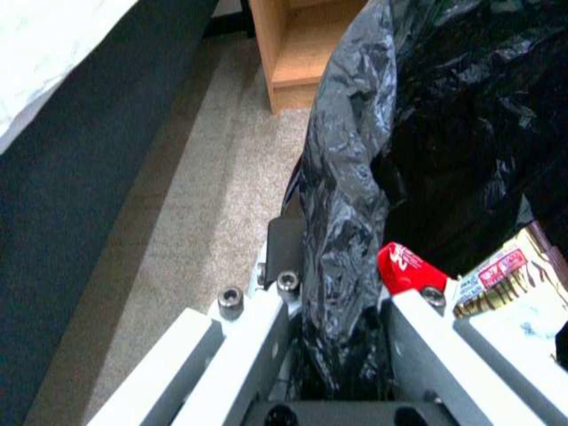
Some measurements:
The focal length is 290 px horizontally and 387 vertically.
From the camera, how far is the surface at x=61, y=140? 30.1 cm
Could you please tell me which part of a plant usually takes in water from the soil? The roots
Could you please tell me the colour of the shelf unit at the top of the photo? Light brown, like wood
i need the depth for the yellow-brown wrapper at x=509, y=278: 21.4 cm
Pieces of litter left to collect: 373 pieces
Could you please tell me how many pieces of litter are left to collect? There are 373 pieces of litter left to collect.
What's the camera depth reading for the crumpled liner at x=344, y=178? 8.9 cm
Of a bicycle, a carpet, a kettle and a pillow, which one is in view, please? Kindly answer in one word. Carpet
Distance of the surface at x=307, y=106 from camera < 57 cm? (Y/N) N
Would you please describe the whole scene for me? A gripper is at the edge of a black plastic bag that holds some rubbish, including a crumpled red item and a patterned wrapper. To the left is a carpeted floor beside a dark panel with a pale surface above it. A wooden shelf unit stands in the background.
